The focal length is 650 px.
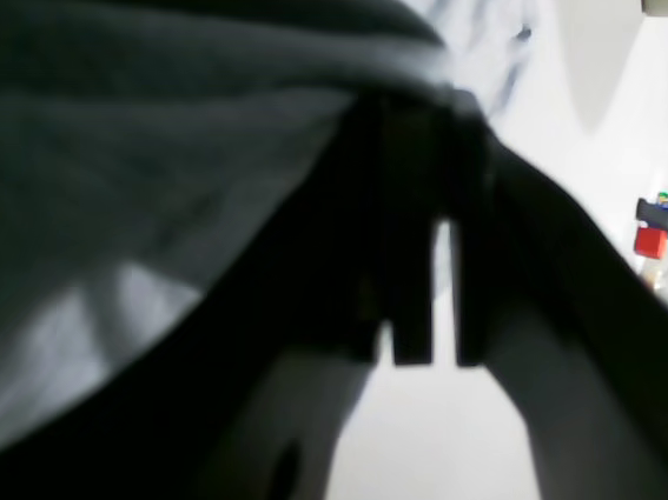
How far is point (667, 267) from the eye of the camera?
837mm

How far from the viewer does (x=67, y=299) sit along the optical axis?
0.515ft

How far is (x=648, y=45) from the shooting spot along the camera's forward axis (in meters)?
0.638

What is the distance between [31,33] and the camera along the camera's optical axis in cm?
13.4

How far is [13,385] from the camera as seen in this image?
0.513 feet

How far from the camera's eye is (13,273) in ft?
0.484

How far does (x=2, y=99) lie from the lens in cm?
13.6

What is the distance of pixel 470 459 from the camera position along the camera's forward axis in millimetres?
438

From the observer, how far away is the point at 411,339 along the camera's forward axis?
4.02 inches

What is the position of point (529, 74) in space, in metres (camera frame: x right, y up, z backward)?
(0.124, 0.111, -0.388)

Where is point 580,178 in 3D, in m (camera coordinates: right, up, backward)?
(0.212, 0.061, -0.528)

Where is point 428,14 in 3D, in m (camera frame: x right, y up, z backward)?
(0.042, 0.106, -0.280)

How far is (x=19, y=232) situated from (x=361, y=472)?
0.727ft
